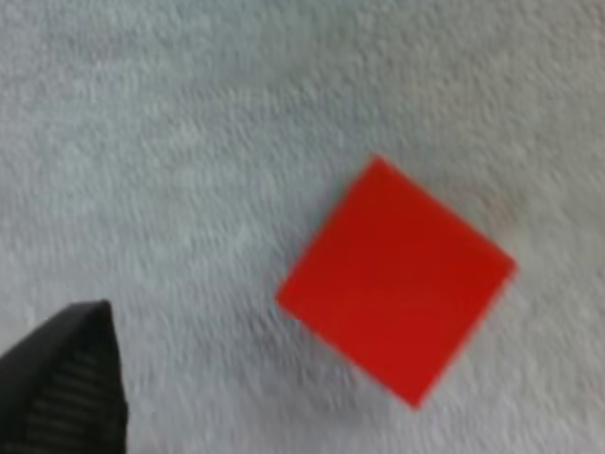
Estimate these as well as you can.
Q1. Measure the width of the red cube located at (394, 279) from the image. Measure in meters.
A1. roughly 0.040 meters

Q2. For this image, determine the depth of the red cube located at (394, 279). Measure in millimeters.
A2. The depth is 194 millimeters.

